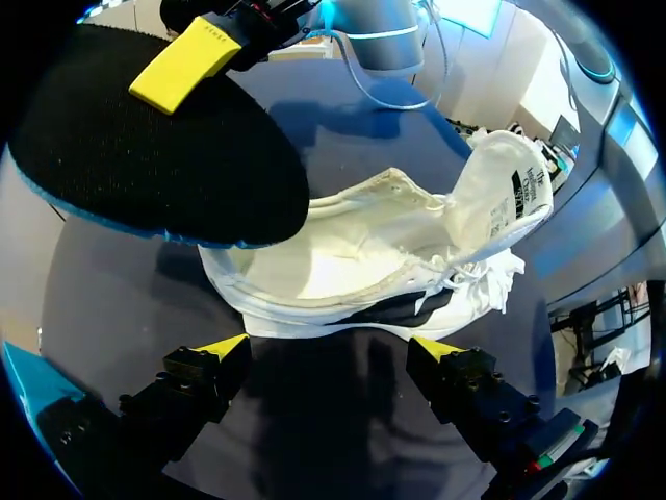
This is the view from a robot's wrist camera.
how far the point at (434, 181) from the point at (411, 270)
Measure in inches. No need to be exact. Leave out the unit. 10
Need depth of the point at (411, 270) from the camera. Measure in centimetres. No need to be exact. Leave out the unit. 10
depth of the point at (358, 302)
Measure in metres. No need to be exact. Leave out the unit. 0.12
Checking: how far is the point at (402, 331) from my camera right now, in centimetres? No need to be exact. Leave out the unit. 18
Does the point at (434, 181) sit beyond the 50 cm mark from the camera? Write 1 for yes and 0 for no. 0
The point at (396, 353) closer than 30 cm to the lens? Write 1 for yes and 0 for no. 1
